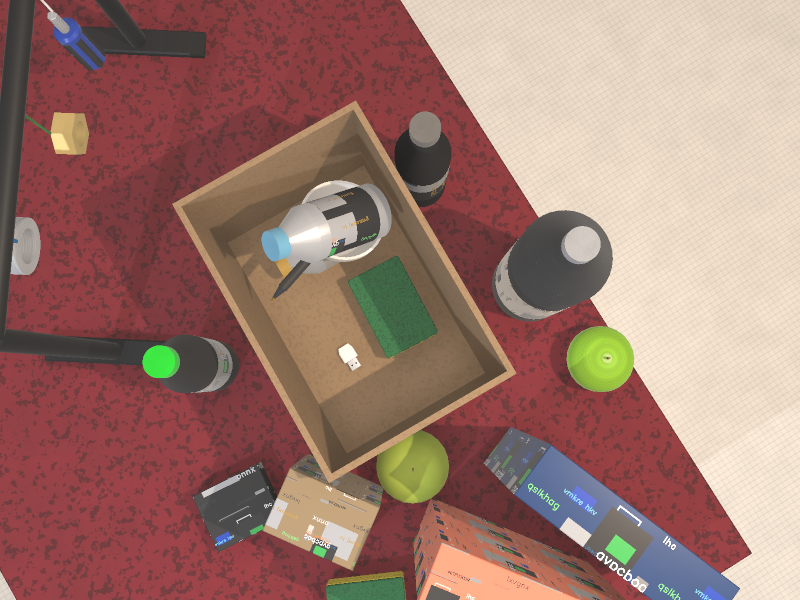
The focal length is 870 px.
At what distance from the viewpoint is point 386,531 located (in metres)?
1.008

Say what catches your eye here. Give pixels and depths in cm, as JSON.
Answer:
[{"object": "box", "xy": [237, 506], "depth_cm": 98.3}, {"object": "USB stick", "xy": [349, 356], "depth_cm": 101.6}]

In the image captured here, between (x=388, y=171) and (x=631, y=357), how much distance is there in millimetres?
354

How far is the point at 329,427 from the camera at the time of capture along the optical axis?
98.9 centimetres

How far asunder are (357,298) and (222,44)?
358 millimetres

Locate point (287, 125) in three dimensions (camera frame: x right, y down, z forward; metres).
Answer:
(-0.136, -0.211, 1.053)

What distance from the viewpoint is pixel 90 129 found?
105.3 cm

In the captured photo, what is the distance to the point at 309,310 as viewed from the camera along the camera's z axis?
1.029 metres

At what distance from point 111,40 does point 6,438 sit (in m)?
0.491

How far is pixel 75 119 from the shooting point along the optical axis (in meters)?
0.819

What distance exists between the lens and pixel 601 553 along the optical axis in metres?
0.731

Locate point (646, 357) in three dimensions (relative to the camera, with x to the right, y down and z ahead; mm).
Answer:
(497, 116, 1750)

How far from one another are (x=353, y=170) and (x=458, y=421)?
32.3cm

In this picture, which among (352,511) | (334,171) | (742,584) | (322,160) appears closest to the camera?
(352,511)

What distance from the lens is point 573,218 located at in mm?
783

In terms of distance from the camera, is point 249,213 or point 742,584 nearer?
point 249,213

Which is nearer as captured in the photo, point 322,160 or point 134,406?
point 322,160

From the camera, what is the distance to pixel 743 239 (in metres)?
1.772
